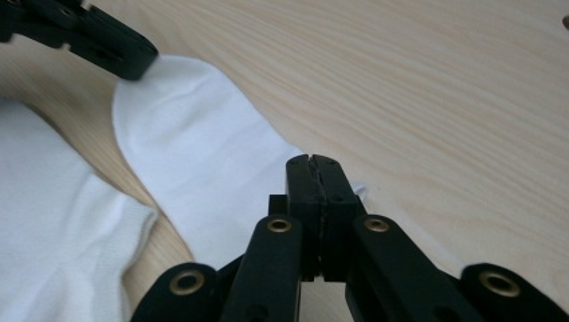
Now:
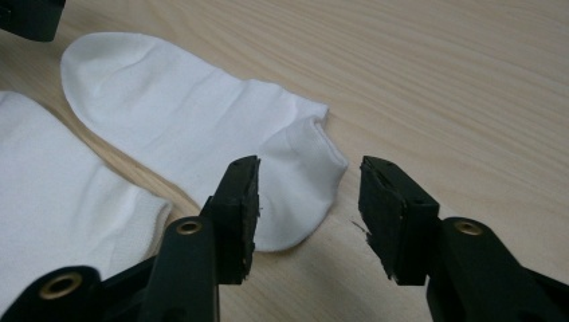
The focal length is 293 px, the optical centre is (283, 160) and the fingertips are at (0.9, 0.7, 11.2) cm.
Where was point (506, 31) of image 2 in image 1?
[479, 57]
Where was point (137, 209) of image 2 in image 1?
[124, 217]
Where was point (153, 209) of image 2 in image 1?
[140, 218]
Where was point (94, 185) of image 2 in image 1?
[84, 192]
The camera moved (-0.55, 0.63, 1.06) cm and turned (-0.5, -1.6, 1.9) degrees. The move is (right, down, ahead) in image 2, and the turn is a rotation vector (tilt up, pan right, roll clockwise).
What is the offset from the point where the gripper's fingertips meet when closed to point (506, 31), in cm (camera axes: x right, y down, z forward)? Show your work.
Match in image 1: (479, 57)
Lens distortion: small
Corrected for the turn = (479, 57) rotated by (0.5, 1.6, -1.9) degrees = (488, 45)
Parallax in x = 488 − 506 = -18 px
Pixels from centre = 488 − 283 = 205 px
Depth = (focal length × move right − pixels from centre × move ahead) ÷ parallax = (293 × (-0.55) − 205 × 1.06) ÷ (-18) = (-161.15 − 217.3) ÷ (-18) = -378.45 ÷ (-18) = 21.0 cm
Right of the camera ≈ 16.1 cm
Down from the camera ≈ -9.4 cm
From the fingertips = (right, down, depth) − fingertips = (16.1, -9.4, 21.0) − (0.9, 0.7, 11.2) = (15.2, -10.1, 9.8) cm
Between the fingers? no
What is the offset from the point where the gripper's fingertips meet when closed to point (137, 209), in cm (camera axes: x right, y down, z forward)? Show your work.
Match in image 1: (124, 217)
Lens distortion: small, but the point shifts too little to triangulate reliably
Depth ≈ 13.6 cm
Right of the camera = (x − centre x) × depth ÷ focal length = (137 − 283) × 13.6 ÷ 293 = -6.8 cm
Down from the camera = (y − centre y) × depth ÷ focal length = (209 − 160) × 13.6 ÷ 293 = 2.3 cm
From the fingertips = (right, down, depth) − fingertips = (-6.8, 2.3, 13.6) − (0.9, 0.7, 11.2) = (-7.7, 1.6, 2.4) cm
Between the fingers? no
